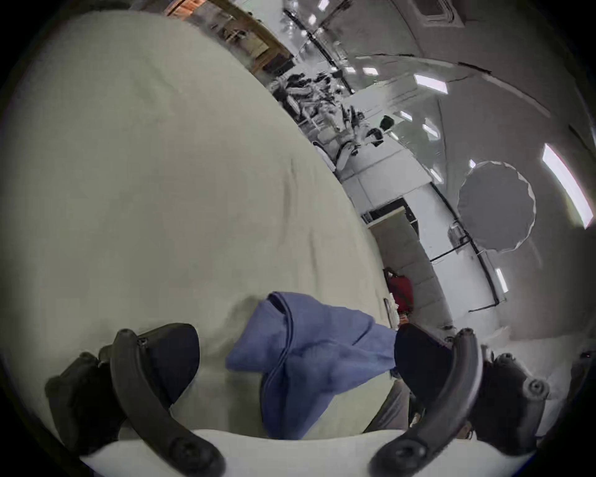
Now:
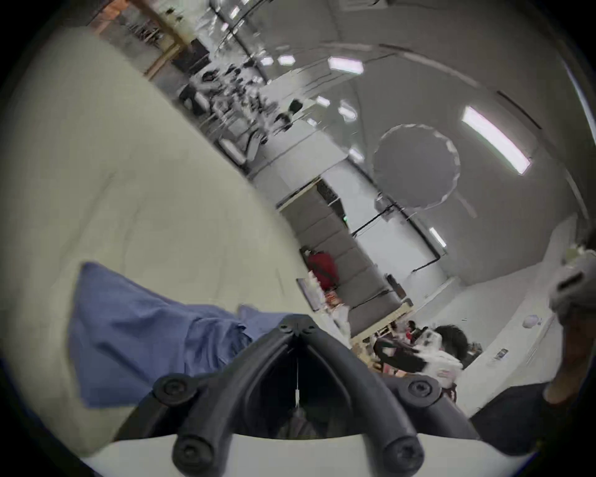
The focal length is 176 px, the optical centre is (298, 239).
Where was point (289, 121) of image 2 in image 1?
[380, 137]
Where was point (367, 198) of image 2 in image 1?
[442, 224]
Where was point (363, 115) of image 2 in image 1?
[446, 137]
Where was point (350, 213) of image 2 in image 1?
[425, 238]
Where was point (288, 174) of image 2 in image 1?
[372, 188]
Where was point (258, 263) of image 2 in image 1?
[368, 281]
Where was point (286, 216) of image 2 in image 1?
[374, 233]
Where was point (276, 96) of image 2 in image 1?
[361, 107]
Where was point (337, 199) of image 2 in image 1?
[414, 221]
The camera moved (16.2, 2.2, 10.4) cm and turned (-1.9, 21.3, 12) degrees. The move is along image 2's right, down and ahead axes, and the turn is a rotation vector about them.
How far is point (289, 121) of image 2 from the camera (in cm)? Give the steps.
Match in image 1: (380, 137)
Lens distortion: too large to triangulate
Depth by eye ~ 212.8 cm
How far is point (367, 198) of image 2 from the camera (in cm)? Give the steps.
Match in image 1: (442, 224)
Lens distortion: too large to triangulate
Depth by eye ~ 705.9 cm
